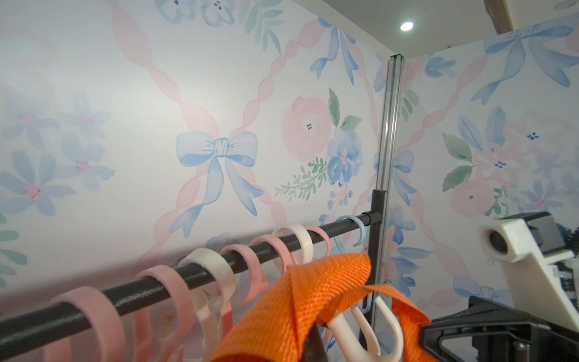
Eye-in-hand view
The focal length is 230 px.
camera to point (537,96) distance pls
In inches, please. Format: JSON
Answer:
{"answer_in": 18.1}
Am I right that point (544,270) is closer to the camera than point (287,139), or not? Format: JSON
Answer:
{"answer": true}
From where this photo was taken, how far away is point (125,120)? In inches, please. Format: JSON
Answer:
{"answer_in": 12.1}
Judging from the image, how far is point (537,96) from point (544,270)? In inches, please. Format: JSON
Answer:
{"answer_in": 19.0}
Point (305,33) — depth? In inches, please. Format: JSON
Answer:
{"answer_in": 18.8}
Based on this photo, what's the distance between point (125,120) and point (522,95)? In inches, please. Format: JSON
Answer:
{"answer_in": 29.2}
